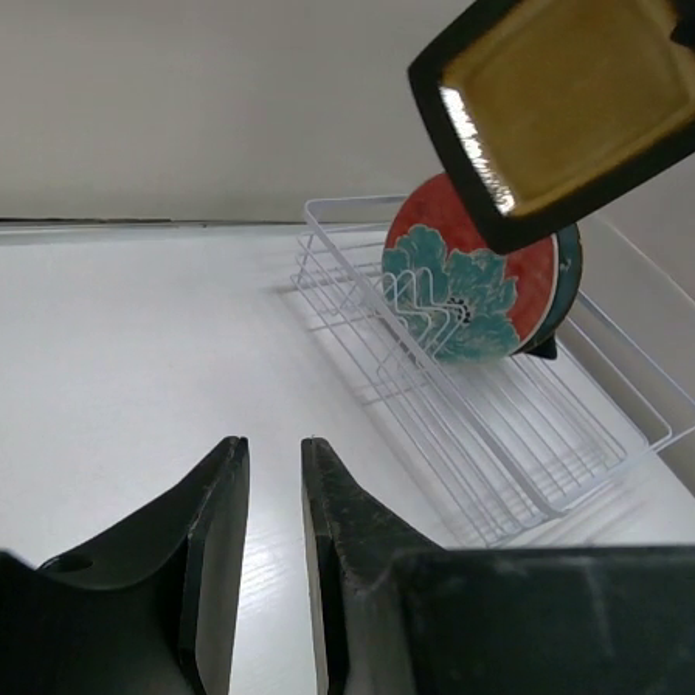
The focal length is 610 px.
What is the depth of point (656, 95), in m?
0.404
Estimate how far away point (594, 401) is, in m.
0.808
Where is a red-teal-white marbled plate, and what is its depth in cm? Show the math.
Pixel: (466, 289)
Endpoints: (384, 245), (565, 315)
Span in the image = sqrt((565 - 384)**2 + (315 - 245)**2) = 194 px
True span ~ 22.6 cm
Distance = focal length * true span / span in the image = 610 * 22.6 / 194 = 71.1 cm
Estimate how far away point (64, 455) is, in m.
0.490
